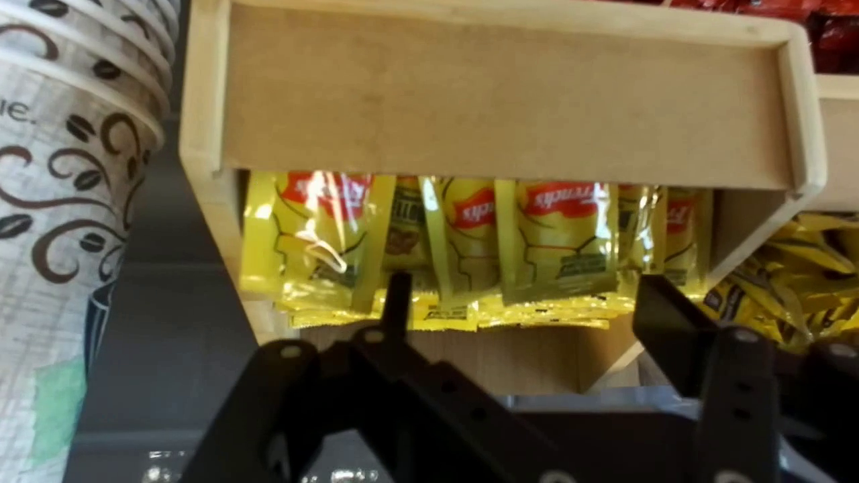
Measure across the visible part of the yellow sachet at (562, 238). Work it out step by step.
Real size ≈ 3.7 cm
Edges: (498, 242), (617, 236)
Apparent size = √((617 − 498)² + (242 − 236)²) = 119 px
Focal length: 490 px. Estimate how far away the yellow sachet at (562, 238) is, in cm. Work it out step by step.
Distance from the camera = focal length × real size / apparent size = 490 × 3.7 / 119 = 15.2 cm
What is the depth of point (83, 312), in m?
0.14
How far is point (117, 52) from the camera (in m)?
0.14
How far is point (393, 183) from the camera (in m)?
0.13
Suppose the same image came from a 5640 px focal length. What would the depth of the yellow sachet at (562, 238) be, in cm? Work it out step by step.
Distance from the camera = focal length × real size / apparent size = 5640 × 3.7 / 119 = 175.4 cm
